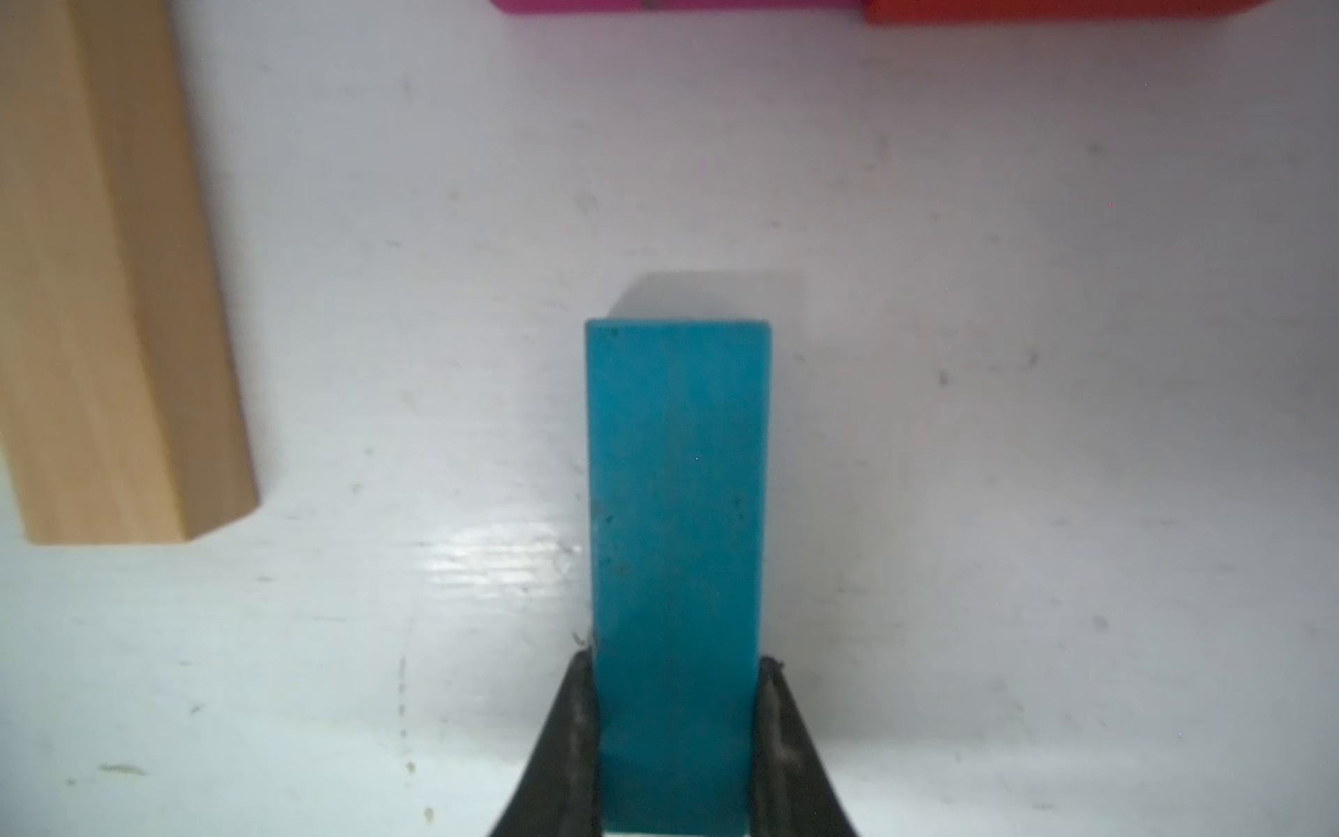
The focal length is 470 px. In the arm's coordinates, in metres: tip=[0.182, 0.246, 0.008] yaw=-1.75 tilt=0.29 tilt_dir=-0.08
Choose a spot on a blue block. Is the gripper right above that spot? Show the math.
Blue block: pixel (677, 471)
Where the gripper would land: (693, 688)
Offset right in the picture ≈ -0.003 m
Offset up in the picture ≈ 0.045 m
Picture right, in the arm's axes = (cos(yaw), sin(yaw)) = (cos(-1.75), sin(-1.75)) = (-0.178, -0.984)
Picture up, in the arm's axes = (-sin(yaw), cos(yaw)) = (0.984, -0.178)
Move = offset right × picture right + offset up × picture up = -0.003 × (-0.178, -0.984) + 0.045 × (0.984, -0.178) = (0.045, -0.005) m
New position = tip + move = (0.182, 0.246) + (0.045, -0.005) = (0.227, 0.241) m
Distance to move = √(0.045² + (-0.005)²) = 0.045 m
Lined up (within 0.02 m)? 0.045 ≥ 0.02, so no
